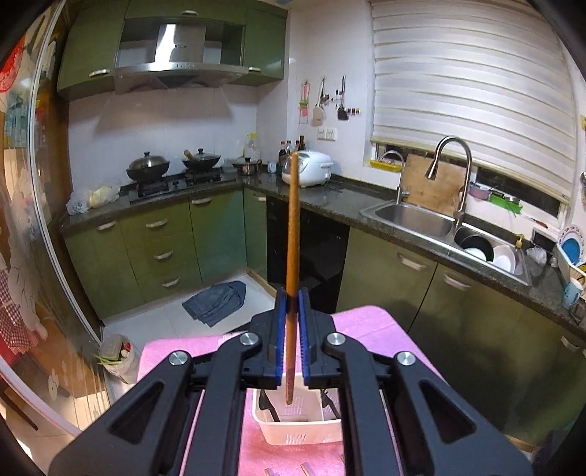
(1) Are the camera and the spot at column 483, row 265 separated by more than 430 mm?
a) No
b) Yes
Solution: b)
(2) How far does the camera sit from the white utensil holder at pixel column 297, row 427?
a) 364 mm
b) 77 mm
c) 795 mm
d) 167 mm
Solution: d)
(3) Could you figure out which of the spot at column 266, row 433 and the spot at column 392, row 386 is farther away?
a) the spot at column 392, row 386
b) the spot at column 266, row 433
Solution: b)
(4) Identify the one closer to the camera: the spot at column 285, row 92 or the spot at column 396, row 108.
a) the spot at column 285, row 92
b) the spot at column 396, row 108
Solution: b)
(5) Work out how far the spot at column 231, row 286 is from the camera's viewpoint.
a) 6308 mm
b) 1698 mm
c) 3273 mm
d) 881 mm
Solution: b)
(6) Under 3000 mm from the camera, the spot at column 133, row 253?
a) No
b) Yes
Solution: b)
